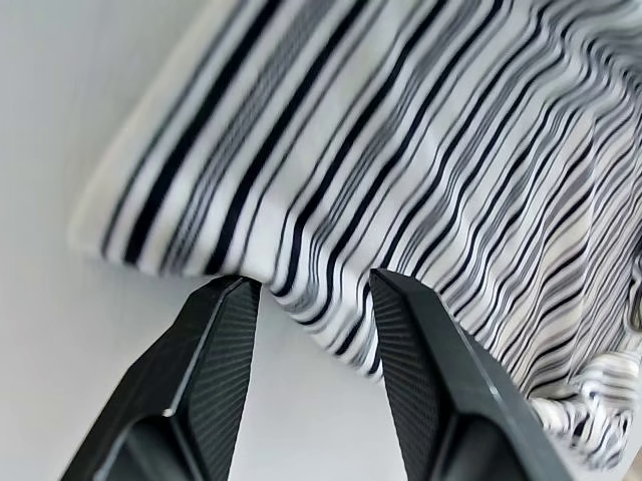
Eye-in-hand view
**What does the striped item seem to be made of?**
It seems to be made of woven or knitted fabric.

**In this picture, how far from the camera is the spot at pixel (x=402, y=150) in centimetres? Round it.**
around 10 cm

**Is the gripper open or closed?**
The gripper is open.

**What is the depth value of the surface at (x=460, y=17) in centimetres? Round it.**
around 10 cm

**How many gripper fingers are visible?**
Two gripper fingers are visible.

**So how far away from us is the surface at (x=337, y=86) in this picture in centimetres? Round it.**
around 9 cm

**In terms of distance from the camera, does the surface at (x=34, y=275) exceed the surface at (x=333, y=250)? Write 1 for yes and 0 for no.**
0

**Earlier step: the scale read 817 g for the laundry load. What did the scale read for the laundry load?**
817 g

